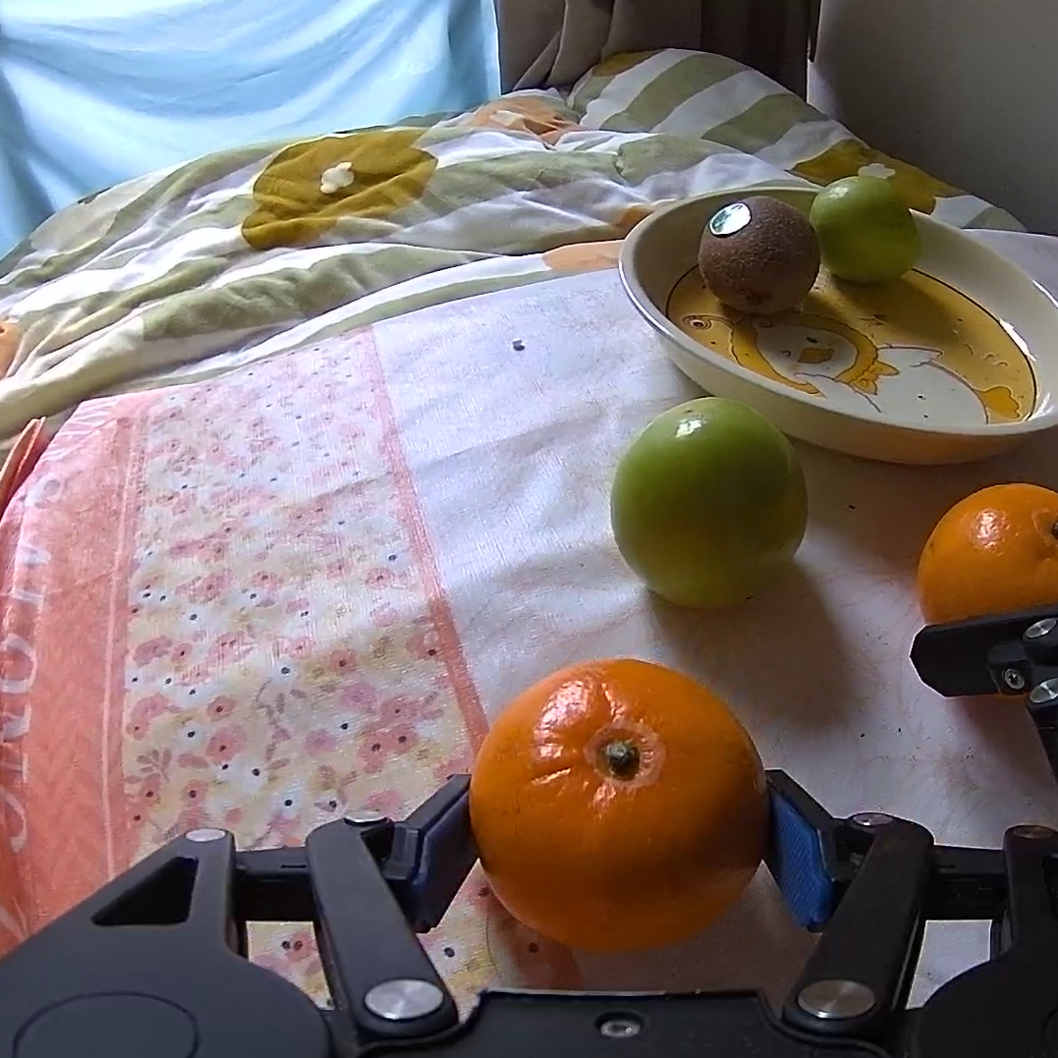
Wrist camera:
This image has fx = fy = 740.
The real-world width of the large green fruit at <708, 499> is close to 54 mm.
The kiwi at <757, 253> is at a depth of 256 mm.
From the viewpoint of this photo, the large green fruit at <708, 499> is 176 mm away.
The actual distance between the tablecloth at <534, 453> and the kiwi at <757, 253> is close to 120 mm.
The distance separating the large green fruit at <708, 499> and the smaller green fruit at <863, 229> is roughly 193 mm.
